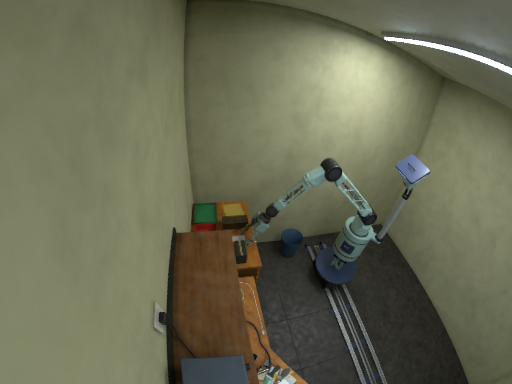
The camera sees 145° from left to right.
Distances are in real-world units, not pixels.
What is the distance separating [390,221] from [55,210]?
6.076 feet

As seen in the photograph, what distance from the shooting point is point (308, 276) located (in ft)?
7.111

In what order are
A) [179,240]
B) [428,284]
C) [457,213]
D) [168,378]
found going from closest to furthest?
[168,378]
[179,240]
[457,213]
[428,284]

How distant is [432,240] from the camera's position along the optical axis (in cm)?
191.1

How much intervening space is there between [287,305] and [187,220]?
1354 millimetres

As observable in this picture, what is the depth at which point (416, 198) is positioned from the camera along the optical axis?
221.6 centimetres

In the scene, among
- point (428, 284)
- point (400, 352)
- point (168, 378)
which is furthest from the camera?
point (428, 284)

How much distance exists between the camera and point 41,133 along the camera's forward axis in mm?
134

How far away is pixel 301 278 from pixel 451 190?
2158 millimetres

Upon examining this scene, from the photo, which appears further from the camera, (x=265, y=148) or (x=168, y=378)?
(x=265, y=148)

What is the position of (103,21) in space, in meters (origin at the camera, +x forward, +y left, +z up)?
(0.197, 0.277, 0.310)

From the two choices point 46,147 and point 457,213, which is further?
point 457,213

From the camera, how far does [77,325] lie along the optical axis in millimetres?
155

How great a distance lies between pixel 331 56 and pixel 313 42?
0.638 feet

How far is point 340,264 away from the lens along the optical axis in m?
1.917

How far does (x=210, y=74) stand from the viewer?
1.258 m

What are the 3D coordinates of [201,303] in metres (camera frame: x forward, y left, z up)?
(0.673, 0.208, -0.425)

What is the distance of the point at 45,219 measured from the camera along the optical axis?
145 millimetres

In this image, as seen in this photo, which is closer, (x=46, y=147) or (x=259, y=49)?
(x=46, y=147)

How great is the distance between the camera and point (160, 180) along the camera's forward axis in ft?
2.416

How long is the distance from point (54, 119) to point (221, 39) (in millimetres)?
1355

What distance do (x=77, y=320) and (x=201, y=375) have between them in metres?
0.397

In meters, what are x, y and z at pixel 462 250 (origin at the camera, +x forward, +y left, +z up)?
(1.425, -2.440, -0.691)
